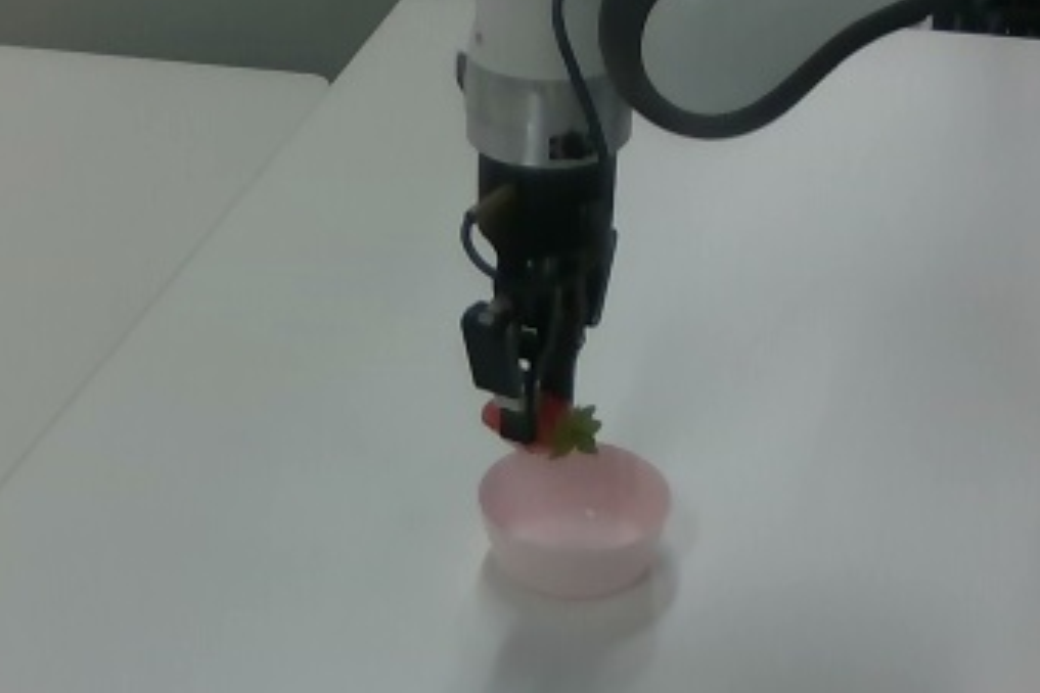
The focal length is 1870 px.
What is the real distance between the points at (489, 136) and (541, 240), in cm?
6.3
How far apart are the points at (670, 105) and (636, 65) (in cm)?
2.4
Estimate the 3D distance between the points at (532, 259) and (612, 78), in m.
0.110
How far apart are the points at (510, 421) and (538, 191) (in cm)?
14.6
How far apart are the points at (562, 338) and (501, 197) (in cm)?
12.7
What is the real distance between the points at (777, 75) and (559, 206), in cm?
17.8
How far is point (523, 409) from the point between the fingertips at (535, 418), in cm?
3.7
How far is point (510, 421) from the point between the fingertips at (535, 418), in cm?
4.0
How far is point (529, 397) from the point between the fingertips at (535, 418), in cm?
4.5
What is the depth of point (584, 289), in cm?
105.4
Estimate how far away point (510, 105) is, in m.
0.944
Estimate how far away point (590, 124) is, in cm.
94.6
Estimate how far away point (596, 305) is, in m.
1.088
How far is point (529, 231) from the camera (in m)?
0.986
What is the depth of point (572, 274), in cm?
103.8
